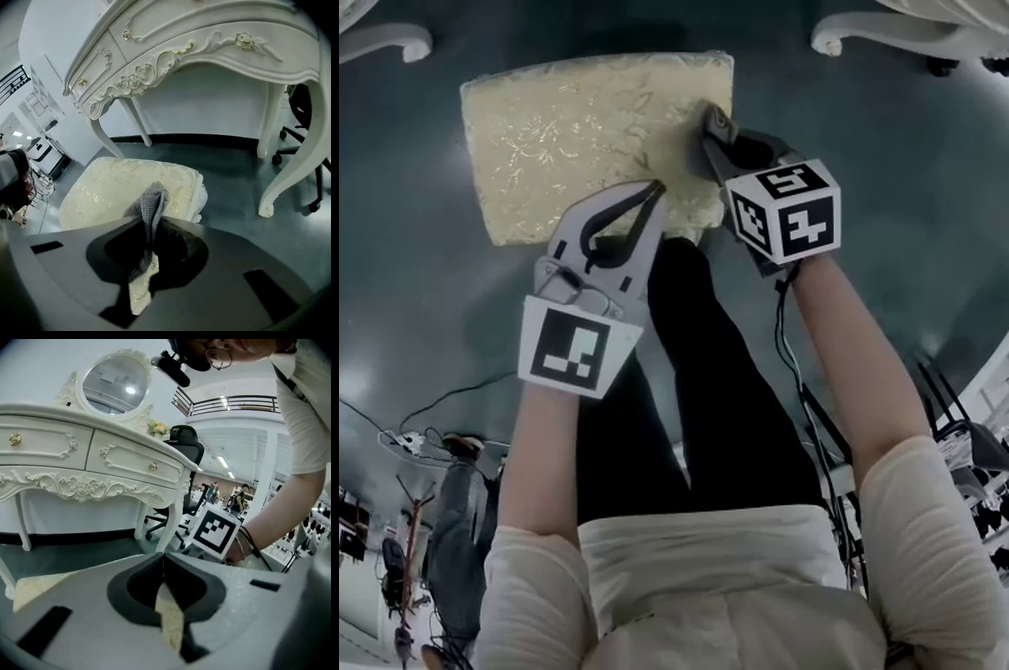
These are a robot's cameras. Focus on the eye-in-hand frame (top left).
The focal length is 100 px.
Prompt: How distant is the surface at (113, 205) from the surface at (97, 142)? Use mm. Reply in plain English.
Response: The distance of the surface at (97, 142) from the surface at (113, 205) is about 1684 millimeters.

Prompt: Find the distance between the surface at (197, 97) and the camera. Use mm. Reply in plain English.
Response: Seen from the camera, the surface at (197, 97) lies at a depth of 516 millimeters.

Prompt: Let me know the depth of the surface at (97, 142). Use mm. Reply in plain English.
Response: The estimated depth of the surface at (97, 142) from the camera is 1371 millimeters.

